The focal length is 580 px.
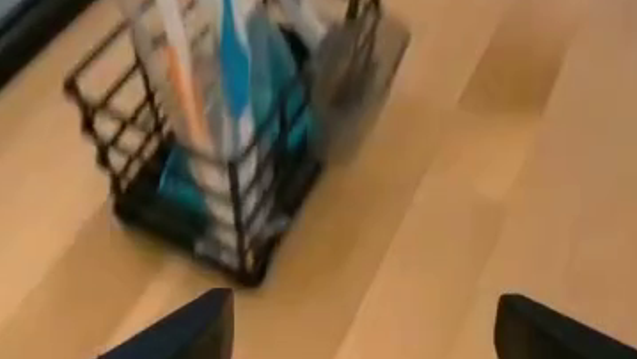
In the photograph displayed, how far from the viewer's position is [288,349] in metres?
0.26

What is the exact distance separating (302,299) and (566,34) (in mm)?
255

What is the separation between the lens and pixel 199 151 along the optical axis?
20.1 cm

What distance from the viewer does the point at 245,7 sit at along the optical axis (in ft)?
0.64

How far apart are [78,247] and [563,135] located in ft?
0.90

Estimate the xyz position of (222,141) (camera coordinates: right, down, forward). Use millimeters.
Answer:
(-35, -13, 207)

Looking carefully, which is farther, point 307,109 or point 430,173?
point 430,173

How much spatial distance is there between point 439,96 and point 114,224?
0.651 ft

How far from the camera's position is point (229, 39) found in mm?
193

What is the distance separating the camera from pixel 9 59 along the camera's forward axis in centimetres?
33.4

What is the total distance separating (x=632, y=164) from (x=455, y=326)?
149 mm

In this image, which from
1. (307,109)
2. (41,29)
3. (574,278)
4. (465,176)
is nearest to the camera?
(307,109)

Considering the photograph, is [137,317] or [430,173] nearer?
[137,317]

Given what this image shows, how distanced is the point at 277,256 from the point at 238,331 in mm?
42

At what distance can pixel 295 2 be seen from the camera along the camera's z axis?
0.940 feet

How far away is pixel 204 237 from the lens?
254 mm

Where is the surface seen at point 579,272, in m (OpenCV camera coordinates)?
(0.131, 0.047, 0.288)

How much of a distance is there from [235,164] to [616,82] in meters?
0.28

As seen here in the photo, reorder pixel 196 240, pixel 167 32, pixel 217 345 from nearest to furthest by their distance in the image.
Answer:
pixel 217 345 → pixel 167 32 → pixel 196 240

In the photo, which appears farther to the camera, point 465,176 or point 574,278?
point 465,176

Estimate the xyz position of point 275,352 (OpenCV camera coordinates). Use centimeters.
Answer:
(-1.9, 7.9, 25.7)

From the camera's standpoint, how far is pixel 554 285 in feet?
0.93

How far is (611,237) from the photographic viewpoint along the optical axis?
30.0 centimetres
